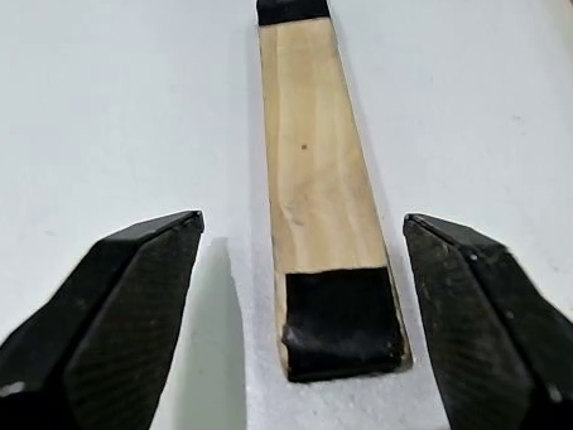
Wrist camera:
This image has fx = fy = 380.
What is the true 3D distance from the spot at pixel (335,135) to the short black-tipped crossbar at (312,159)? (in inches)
0.4 inches
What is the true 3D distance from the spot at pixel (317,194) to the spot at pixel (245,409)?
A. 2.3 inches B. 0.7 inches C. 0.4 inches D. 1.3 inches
A
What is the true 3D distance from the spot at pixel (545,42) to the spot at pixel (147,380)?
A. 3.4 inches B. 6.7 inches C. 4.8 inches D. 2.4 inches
B
